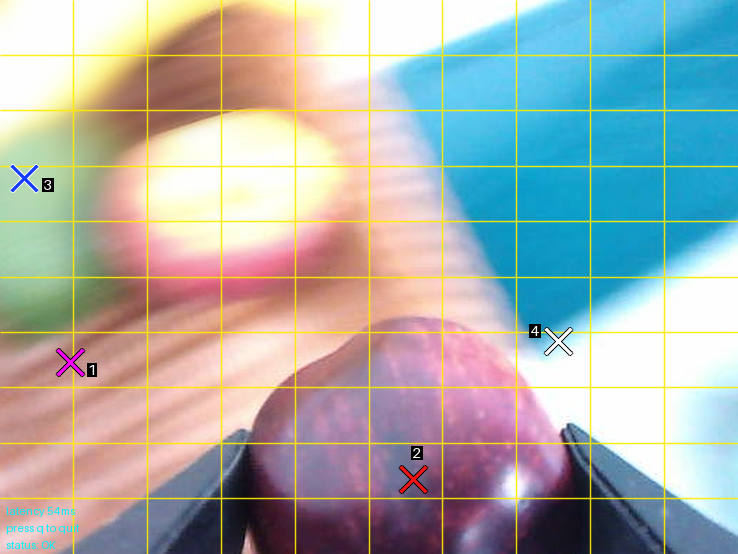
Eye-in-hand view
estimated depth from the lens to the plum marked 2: 97 mm
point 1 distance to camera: 279 mm
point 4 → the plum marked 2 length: 228 mm
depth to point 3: 237 mm
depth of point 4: 309 mm
